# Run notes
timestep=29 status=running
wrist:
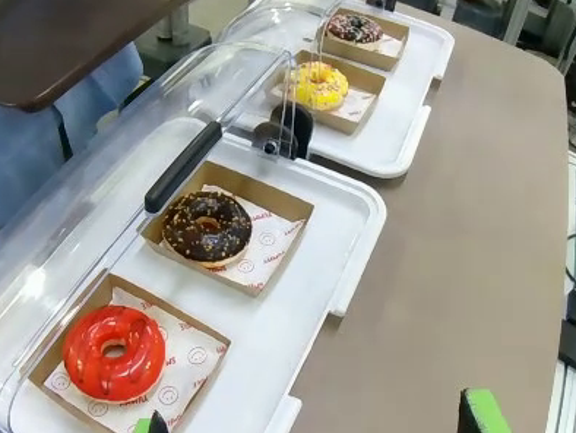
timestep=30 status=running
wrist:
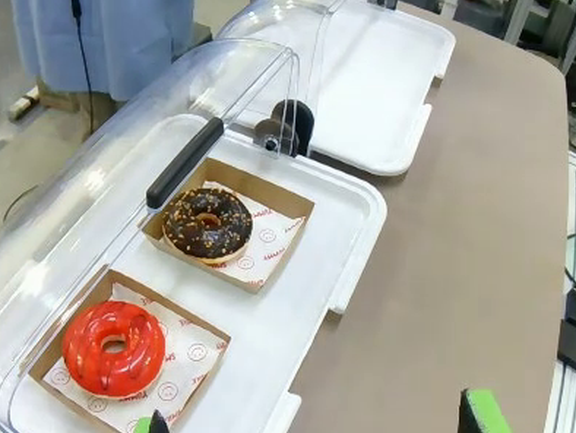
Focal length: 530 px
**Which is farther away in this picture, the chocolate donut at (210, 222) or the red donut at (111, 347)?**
The chocolate donut

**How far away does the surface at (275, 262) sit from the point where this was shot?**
55 centimeters

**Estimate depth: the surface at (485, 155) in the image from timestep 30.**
74 centimeters

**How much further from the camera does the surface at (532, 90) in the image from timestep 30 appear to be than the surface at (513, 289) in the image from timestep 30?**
30 centimeters

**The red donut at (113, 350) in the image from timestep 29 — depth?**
44 centimeters

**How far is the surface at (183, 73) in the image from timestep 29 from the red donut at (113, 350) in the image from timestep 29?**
26 centimeters

